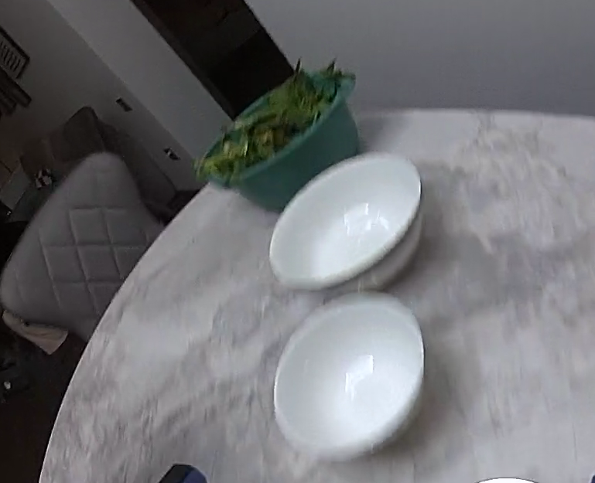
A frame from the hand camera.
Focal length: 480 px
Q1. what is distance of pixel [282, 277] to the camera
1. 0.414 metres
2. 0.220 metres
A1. 1

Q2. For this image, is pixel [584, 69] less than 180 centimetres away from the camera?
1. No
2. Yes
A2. 2

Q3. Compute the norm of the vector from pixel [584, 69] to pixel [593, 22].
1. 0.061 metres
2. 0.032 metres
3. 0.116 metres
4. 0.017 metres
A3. 3

